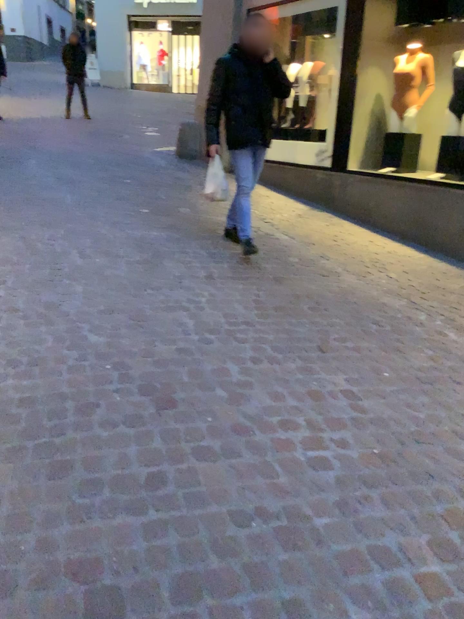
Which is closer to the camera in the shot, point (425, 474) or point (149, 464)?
point (149, 464)

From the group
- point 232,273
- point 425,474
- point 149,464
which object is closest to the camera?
point 149,464

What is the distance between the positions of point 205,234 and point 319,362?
2140 millimetres

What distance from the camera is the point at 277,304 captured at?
10.8ft

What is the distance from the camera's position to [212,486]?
1701 millimetres

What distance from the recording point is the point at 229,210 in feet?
13.2

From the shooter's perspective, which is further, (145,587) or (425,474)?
(425,474)

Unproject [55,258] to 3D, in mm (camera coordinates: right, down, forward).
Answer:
(-1251, -313, 3648)

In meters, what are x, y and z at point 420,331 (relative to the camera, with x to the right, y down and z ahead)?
(1.19, 0.18, 3.23)

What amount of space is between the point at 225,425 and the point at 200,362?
50 centimetres

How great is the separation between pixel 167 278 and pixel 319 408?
1618 millimetres

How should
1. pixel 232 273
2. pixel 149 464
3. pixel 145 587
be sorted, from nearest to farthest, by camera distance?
pixel 145 587, pixel 149 464, pixel 232 273

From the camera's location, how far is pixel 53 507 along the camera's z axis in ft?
5.10

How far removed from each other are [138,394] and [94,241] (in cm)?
218

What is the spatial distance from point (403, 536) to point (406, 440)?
0.56 m

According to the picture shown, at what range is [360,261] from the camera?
4336 millimetres

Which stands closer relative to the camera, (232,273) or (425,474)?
(425,474)

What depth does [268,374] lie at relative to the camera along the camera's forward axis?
2.44m

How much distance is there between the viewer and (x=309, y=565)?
4.76 ft

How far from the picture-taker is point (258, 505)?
1647 mm

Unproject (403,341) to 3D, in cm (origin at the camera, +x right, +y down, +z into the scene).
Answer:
(103, 23, 306)

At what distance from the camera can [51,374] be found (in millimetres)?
2258

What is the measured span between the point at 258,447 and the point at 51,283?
194 centimetres
